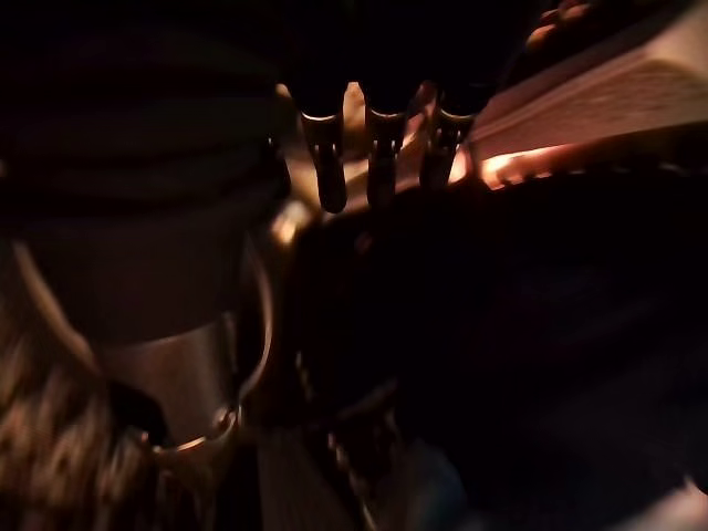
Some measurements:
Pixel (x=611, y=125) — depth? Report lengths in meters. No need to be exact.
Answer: 0.21
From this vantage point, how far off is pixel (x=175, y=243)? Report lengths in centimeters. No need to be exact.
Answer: 7
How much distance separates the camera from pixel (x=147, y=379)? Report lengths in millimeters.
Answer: 91
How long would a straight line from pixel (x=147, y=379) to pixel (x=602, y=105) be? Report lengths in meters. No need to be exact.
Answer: 0.28
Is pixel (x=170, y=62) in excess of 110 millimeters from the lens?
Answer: No.
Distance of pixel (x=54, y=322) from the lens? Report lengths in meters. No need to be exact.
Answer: 0.13
